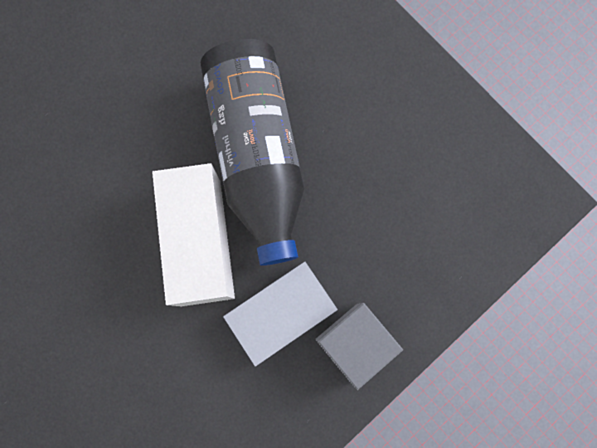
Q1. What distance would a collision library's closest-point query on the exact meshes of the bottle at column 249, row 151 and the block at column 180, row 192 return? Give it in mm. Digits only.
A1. 5

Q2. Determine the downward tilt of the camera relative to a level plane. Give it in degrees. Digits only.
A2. 80

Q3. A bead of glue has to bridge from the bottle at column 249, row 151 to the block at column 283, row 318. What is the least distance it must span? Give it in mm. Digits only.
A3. 6

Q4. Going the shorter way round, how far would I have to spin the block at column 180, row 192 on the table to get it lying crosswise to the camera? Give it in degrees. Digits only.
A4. 82

